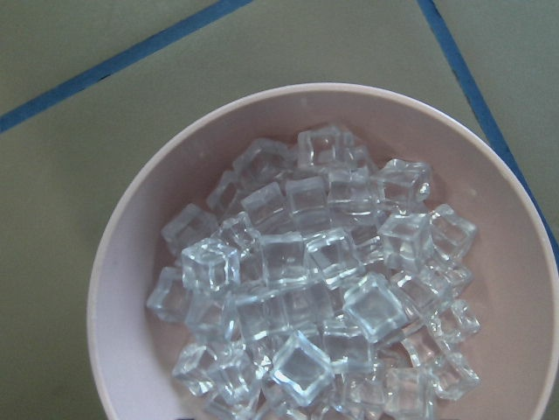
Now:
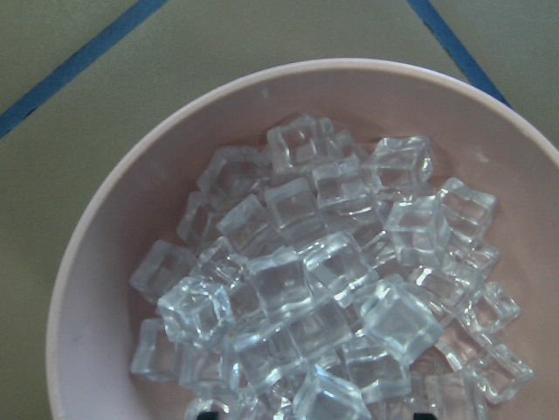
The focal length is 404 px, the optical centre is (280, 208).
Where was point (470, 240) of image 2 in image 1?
[447, 258]
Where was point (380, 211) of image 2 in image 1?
[377, 217]
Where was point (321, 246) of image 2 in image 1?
[323, 236]
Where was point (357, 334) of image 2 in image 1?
[338, 317]
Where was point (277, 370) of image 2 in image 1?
[265, 332]
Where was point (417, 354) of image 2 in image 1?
[382, 336]
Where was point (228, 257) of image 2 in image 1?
[245, 229]
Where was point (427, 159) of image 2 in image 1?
[426, 184]
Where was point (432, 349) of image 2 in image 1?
[399, 346]
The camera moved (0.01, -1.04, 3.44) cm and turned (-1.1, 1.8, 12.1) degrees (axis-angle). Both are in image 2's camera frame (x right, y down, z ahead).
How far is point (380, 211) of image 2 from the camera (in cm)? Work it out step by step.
Same point in image 1: (377, 217)
Lens distortion: small
Without the rotation = (377, 217) rotated by (1.1, -1.8, -12.1) degrees = (363, 190)
Disparity in y = 190 − 211 = -21 px
Pixels from centre = 190 − 208 = -18 px
Depth = (focal length × move down − pixels from centre × move ahead) ÷ disparity = (404 × (-1.04) − (-18) × 3.44) ÷ (-21) = (-420.16 − (-61.92)) ÷ (-21) = -358.24 ÷ (-21) = 17.1 cm
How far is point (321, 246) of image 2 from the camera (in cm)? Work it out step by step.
Same point in image 1: (323, 236)
Lens distortion: small
Without the rotation = (323, 236) rotated by (1.1, -1.8, -12.1) degrees = (314, 220)
Disparity in y = 220 − 246 = -26 px
Pixels from centre = 220 − 208 = 12 px
Depth = (focal length × move down − pixels from centre × move ahead) ÷ disparity = (404 × (-1.04) − 12 × 3.44) ÷ (-26) = (-420.16 − 41.28) ÷ (-26) = -461.44 ÷ (-26) = 17.7 cm
